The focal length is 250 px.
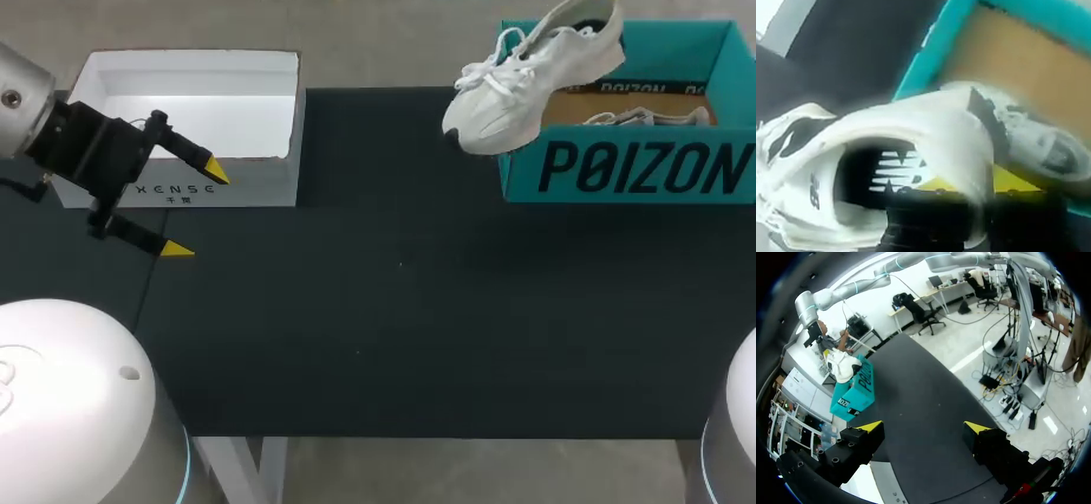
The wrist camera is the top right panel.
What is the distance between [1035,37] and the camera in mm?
425

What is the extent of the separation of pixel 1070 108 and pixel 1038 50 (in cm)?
13.3

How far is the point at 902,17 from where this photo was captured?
473 millimetres

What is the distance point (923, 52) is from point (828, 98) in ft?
0.902

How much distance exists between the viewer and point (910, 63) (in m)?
0.470

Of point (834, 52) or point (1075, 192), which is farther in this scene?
point (834, 52)

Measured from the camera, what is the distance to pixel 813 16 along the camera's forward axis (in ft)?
1.657

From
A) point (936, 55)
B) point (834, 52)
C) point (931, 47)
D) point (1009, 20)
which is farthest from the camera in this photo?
point (834, 52)

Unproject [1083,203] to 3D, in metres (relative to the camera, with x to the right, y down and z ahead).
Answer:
(0.300, 0.171, 0.403)

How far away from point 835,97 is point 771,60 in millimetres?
221

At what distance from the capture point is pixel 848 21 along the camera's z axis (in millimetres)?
491

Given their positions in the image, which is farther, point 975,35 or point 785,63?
point 785,63

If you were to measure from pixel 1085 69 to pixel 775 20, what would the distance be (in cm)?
65.7

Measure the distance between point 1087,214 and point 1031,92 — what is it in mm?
248

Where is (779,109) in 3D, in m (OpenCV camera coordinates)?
(-0.347, -0.018, 0.519)

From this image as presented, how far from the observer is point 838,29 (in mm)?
494

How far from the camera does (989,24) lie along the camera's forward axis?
1.439 feet

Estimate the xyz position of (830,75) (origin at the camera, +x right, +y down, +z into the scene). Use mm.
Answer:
(-200, -95, 496)

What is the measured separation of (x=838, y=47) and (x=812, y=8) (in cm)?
13.6

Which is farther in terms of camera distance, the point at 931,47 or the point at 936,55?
the point at 936,55

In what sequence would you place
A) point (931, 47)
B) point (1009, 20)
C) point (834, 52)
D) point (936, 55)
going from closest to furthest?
point (931, 47), point (936, 55), point (1009, 20), point (834, 52)

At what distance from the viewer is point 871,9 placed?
19.00 inches

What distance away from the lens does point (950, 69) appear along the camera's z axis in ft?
1.489
